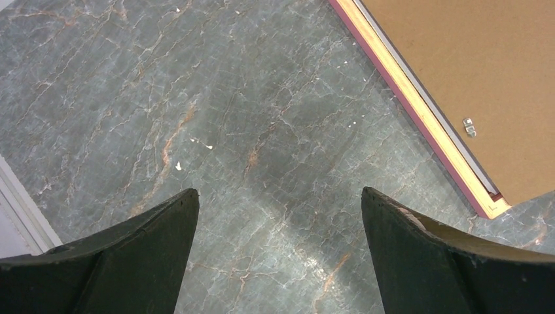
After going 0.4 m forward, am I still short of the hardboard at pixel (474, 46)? no
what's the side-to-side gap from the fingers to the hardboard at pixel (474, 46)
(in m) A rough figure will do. right: 0.24 m
